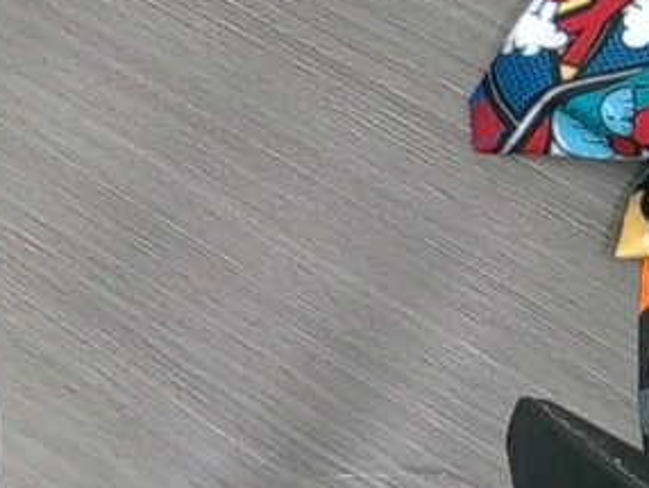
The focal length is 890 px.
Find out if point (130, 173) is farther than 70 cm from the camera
No.

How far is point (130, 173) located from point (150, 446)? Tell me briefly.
approx 12.1 cm

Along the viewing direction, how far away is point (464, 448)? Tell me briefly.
It's roughly 36.8 cm from the lens.

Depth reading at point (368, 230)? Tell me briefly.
Roughly 39.1 cm.

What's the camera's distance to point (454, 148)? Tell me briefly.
40.0 cm.

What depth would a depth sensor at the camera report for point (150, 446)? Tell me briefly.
Estimated at 36.6 cm.

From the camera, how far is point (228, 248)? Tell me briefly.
Looks like 38.8 cm.

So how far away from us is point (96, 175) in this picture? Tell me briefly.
That's 39.5 cm.

